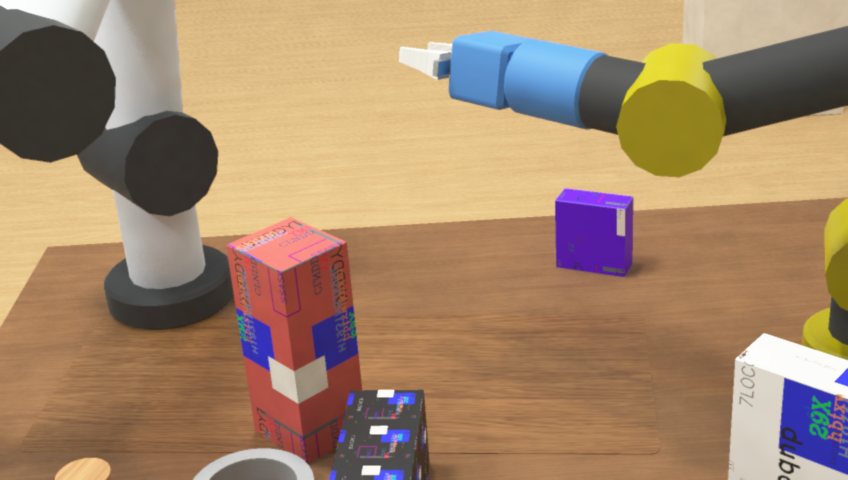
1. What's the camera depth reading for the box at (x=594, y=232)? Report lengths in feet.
4.2
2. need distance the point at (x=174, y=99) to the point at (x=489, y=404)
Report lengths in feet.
1.4
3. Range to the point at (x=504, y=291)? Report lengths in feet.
4.2
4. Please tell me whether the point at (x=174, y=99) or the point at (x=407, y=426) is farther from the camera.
point at (x=174, y=99)
